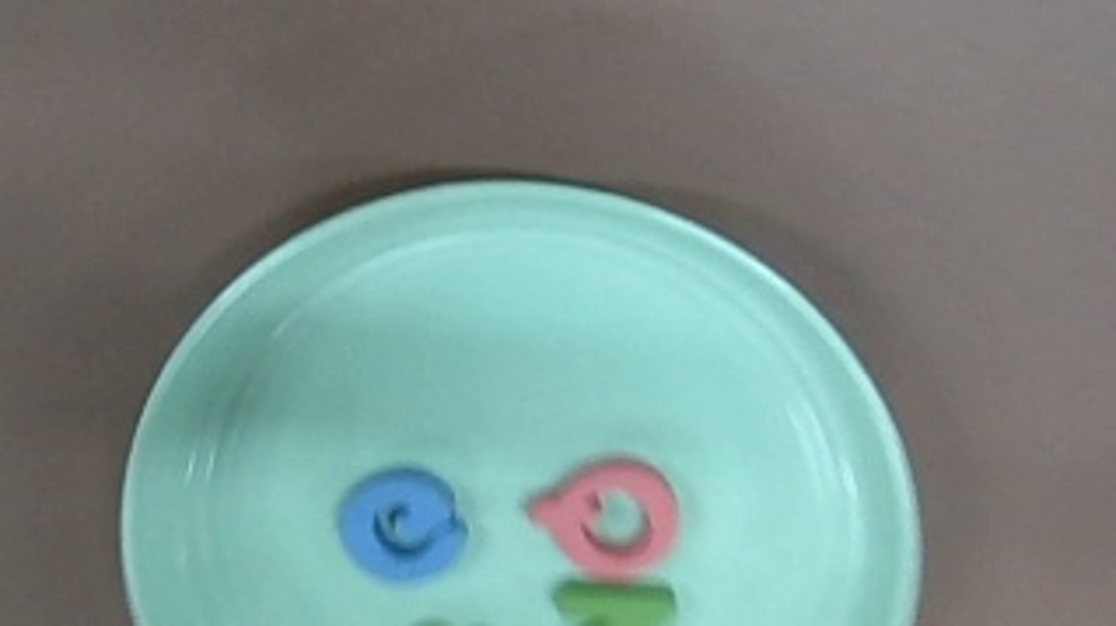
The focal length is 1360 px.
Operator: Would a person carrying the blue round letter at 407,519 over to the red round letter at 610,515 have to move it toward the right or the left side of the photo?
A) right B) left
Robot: A
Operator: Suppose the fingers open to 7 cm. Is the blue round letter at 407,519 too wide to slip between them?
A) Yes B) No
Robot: B
